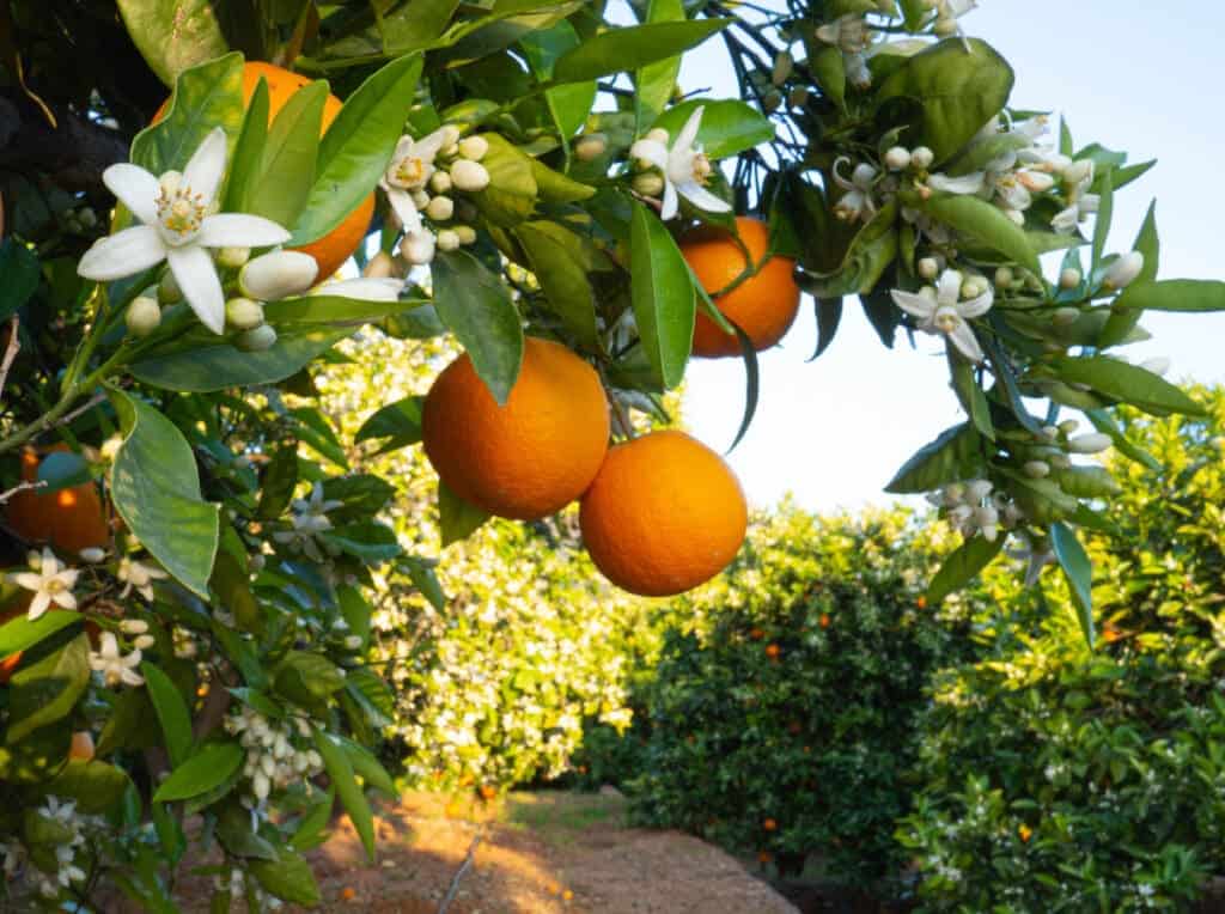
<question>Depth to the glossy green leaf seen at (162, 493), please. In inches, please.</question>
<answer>Roughly 21.0in.</answer>
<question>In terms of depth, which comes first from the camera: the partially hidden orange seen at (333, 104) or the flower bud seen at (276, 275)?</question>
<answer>The flower bud is nearer.</answer>
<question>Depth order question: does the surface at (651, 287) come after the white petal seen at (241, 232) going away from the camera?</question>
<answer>yes</answer>
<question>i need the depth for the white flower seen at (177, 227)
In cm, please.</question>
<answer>Somewhere near 53.3cm.</answer>
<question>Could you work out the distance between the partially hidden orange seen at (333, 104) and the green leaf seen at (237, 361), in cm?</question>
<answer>Looks like 12.6cm.</answer>
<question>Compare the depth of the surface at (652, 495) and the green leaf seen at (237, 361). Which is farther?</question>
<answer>The surface at (652, 495) is farther.</answer>
